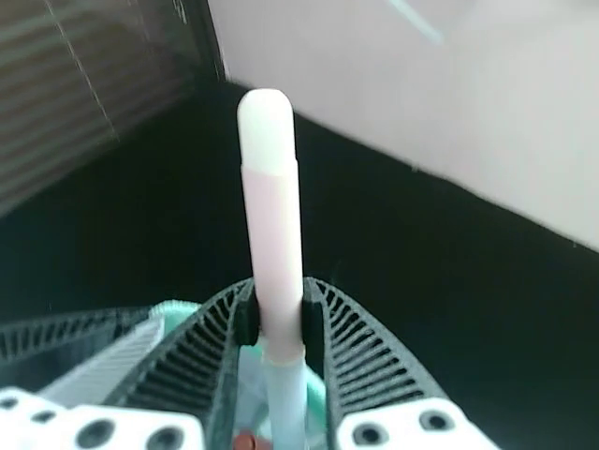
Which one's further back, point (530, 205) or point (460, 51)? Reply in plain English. The more distant is point (530, 205).
